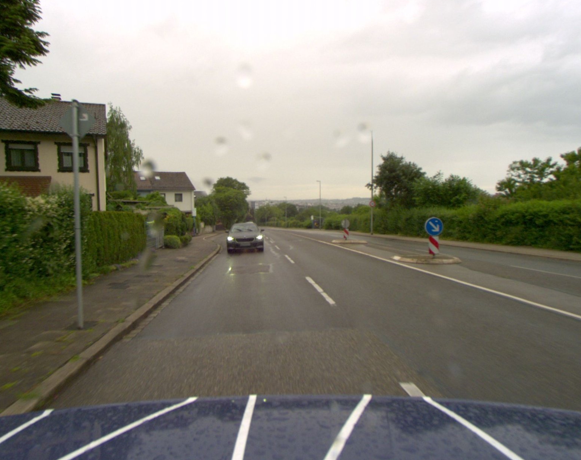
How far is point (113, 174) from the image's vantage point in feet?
122

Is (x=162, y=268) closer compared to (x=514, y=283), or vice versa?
(x=514, y=283)

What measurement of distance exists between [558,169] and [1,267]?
31.9 metres

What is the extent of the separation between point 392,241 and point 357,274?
57.5 feet

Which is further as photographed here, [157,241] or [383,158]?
[383,158]

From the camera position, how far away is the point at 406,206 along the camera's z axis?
3304 cm

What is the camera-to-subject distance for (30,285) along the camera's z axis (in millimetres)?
5904

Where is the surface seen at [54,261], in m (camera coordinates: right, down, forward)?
(-4.98, 0.65, 6.59)

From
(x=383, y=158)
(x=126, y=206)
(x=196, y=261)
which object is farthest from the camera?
(x=383, y=158)

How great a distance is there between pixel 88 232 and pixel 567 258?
16.9 m

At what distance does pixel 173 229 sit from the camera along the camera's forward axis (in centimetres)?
1839

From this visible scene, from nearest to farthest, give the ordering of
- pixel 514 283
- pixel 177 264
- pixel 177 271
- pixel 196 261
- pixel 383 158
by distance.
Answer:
pixel 514 283
pixel 177 271
pixel 177 264
pixel 196 261
pixel 383 158

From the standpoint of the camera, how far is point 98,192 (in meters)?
17.4

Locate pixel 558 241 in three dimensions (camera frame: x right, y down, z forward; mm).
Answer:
(11479, 490, 16207)

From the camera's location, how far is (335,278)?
958cm

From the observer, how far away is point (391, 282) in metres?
8.89

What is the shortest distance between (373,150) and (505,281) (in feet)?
87.7

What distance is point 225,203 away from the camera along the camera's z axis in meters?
67.5

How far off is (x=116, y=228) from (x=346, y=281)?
23.5 ft

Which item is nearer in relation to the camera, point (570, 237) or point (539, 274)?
point (539, 274)

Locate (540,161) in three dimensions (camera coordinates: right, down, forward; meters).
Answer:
(16.98, -4.75, 25.54)

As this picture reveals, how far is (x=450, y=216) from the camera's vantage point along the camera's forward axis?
24.4 meters

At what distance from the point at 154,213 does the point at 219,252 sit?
5.54 metres
